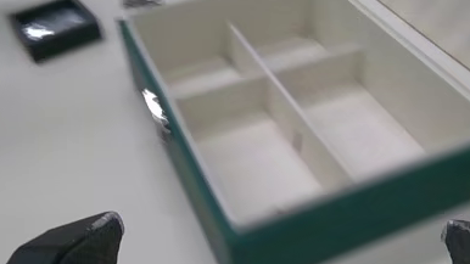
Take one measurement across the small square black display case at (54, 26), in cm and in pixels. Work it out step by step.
Real size ≈ 6.8 cm
Endpoints: (19, 40), (91, 13)
Apparent size = √((91 - 19)² + (40 - 13)²) = 77 px
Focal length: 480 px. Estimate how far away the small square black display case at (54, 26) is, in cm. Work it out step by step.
Depth = focal length · real size / apparent size = 480 · 6.8 / 77 = 42.4 cm
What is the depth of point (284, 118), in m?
0.324
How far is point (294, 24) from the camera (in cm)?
40.0
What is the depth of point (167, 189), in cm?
31.0
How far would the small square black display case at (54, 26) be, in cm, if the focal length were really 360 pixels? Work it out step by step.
Depth = focal length · real size / apparent size = 360 · 6.8 / 77 = 31.8 cm
